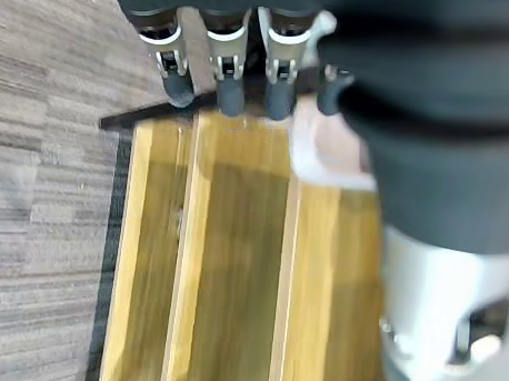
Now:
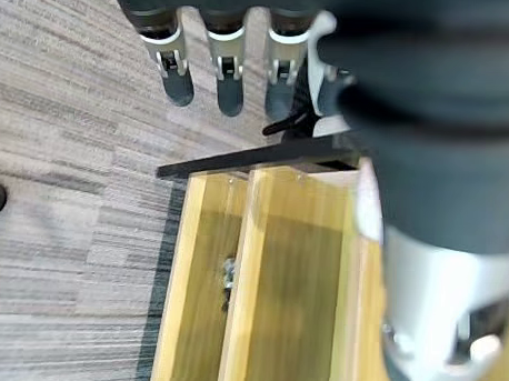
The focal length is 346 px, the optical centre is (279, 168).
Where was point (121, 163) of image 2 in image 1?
[58, 115]
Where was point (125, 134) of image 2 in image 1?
[58, 82]
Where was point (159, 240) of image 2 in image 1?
[109, 195]
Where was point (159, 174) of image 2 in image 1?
[102, 126]
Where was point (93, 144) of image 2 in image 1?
[23, 94]
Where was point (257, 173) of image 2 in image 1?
[201, 120]
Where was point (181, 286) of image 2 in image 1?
[134, 240]
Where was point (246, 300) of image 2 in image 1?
[193, 250]
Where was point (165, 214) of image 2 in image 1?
[112, 168]
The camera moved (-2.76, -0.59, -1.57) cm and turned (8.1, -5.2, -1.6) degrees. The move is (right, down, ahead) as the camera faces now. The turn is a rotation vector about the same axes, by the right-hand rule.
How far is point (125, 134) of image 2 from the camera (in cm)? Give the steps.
In image 1: (58, 82)
Lens distortion: small
Corrected for the turn = (58, 82) rotated by (-8.1, 5.2, 1.6) degrees = (106, 130)
Parallax in x = 106 - 125 = -19 px
Pixels from centre = 106 - 279 = -173 px
Depth = (focal length * move right - pixels from centre * move ahead) / parallax = (346 * (-2.76) - (-173) * (-1.57)) / (-19) = (-954.96 - 271.61) / (-19) = -1226.57 / (-19) = 64.6 cm
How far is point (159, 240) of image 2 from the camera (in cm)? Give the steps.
In image 1: (109, 195)
Lens distortion: small
Corrected for the turn = (109, 195) rotated by (-8.1, 5.2, 1.6) degrees = (142, 239)
Parallax in x = 142 - 159 = -17 px
Pixels from centre = 142 - 279 = -137 px
Depth = (focal length * move right - pixels from centre * move ahead) / parallax = (346 * (-2.76) - (-137) * (-1.57)) / (-17) = (-954.96 - 215.09) / (-17) = -1170.05 / (-17) = 68.8 cm
